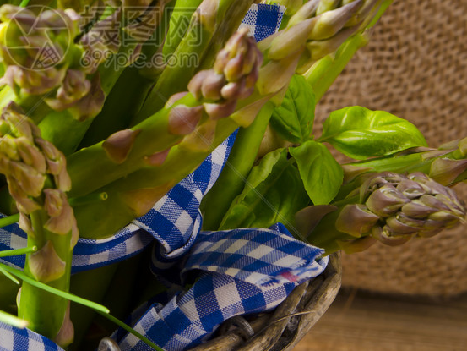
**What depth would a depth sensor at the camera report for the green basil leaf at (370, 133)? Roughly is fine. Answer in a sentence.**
The distance between the lens and the green basil leaf at (370, 133) is 18 in.

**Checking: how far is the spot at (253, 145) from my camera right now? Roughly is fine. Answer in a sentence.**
The range from the camera to the spot at (253, 145) is 17 in.

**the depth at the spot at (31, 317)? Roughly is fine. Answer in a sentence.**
Relative to the camera, the spot at (31, 317) sits at a depth of 14 in.

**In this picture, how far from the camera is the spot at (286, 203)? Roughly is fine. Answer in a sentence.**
In this image, the depth of the spot at (286, 203) is roughly 17 in.

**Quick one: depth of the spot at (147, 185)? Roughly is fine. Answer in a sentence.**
Measured from the camera, the spot at (147, 185) is 14 in away.

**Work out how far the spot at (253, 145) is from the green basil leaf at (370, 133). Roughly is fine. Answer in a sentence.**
Between the spot at (253, 145) and the green basil leaf at (370, 133), the distance is 2 in.

